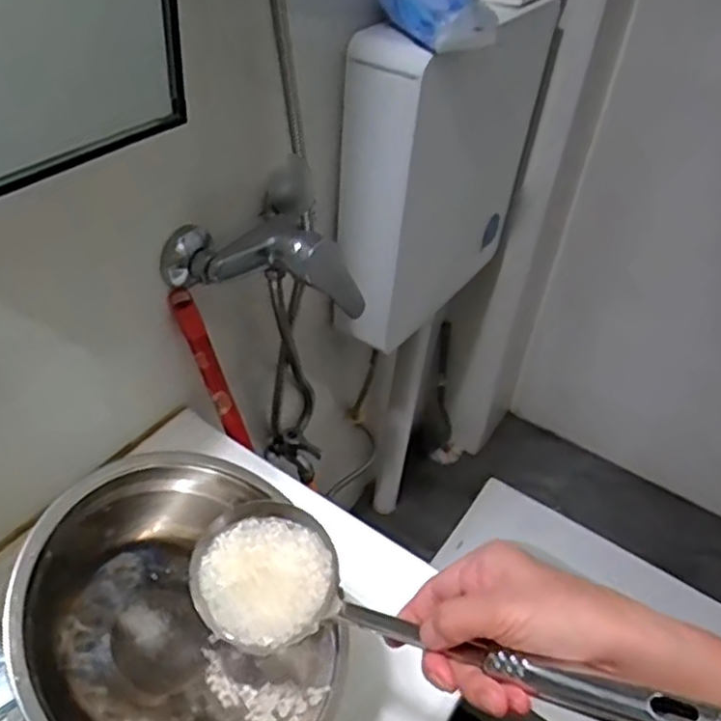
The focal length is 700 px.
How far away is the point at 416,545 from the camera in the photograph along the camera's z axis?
137.8 centimetres

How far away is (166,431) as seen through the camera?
74.9 centimetres

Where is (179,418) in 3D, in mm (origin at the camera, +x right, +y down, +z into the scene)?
(-198, 63, 758)

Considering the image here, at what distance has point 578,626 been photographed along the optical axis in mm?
322

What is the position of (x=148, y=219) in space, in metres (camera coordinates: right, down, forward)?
(-0.226, -0.150, 0.735)

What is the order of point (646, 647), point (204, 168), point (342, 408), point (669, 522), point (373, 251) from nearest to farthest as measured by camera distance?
1. point (646, 647)
2. point (204, 168)
3. point (373, 251)
4. point (342, 408)
5. point (669, 522)

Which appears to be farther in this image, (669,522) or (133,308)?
(669,522)

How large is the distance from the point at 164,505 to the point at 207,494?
0.03 metres

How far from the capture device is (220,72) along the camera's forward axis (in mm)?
641

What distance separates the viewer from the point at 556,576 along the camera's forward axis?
1.113 feet

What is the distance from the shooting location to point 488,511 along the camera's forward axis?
1.53 m

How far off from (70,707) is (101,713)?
0.02 meters

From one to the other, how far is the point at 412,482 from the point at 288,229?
2.903 feet

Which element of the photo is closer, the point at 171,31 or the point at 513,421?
the point at 171,31

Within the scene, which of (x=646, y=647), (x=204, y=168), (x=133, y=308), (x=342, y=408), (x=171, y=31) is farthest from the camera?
(x=342, y=408)

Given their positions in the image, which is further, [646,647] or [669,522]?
[669,522]

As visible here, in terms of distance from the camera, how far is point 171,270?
661 millimetres

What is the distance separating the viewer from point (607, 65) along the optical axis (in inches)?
46.39

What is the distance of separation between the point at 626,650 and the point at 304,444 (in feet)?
2.17

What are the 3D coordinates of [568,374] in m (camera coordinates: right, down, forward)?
(0.512, 0.033, 1.734)

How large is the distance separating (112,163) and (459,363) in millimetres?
915

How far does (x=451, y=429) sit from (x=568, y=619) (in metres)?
1.24

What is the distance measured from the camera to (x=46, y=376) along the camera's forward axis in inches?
30.87
